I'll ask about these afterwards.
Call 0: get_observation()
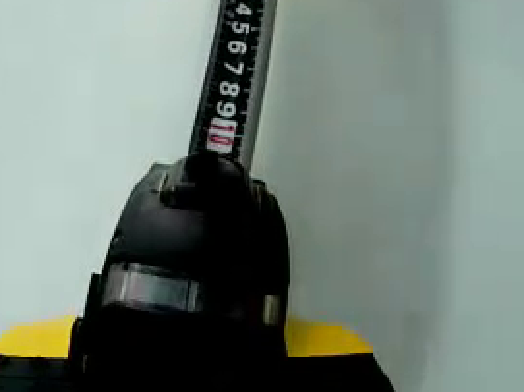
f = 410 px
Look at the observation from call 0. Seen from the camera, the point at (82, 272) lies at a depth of 0.163 m.
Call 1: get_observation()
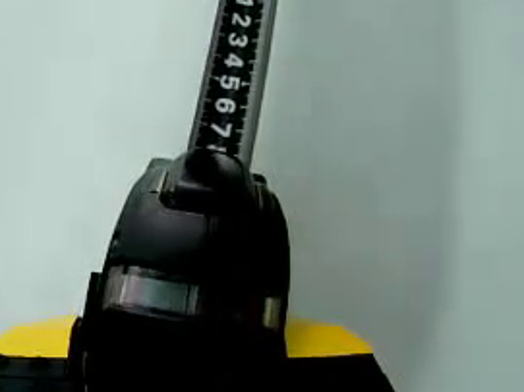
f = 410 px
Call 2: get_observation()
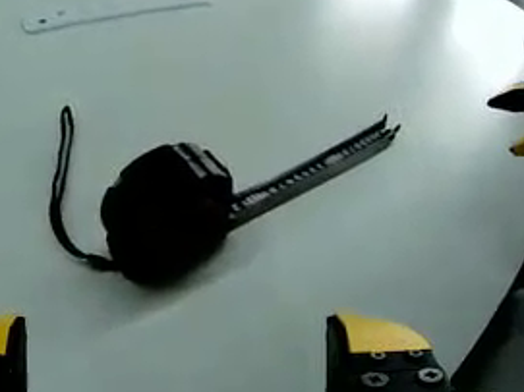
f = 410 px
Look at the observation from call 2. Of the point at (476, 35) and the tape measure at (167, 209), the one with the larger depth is the point at (476, 35).
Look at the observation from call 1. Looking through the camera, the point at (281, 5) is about 0.183 m away.
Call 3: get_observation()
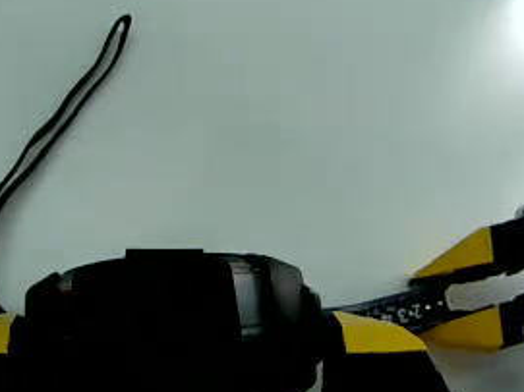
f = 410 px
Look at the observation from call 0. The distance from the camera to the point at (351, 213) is 0.184 m.
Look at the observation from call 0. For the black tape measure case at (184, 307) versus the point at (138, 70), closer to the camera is the black tape measure case at (184, 307).
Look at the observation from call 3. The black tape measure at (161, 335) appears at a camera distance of 0.087 m.
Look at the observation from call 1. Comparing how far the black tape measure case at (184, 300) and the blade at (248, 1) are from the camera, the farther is the blade.
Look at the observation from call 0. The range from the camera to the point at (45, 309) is 0.159 m.
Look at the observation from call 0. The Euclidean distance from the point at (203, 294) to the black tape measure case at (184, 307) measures 0.005 m.
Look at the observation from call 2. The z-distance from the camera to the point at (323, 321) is 0.281 m.
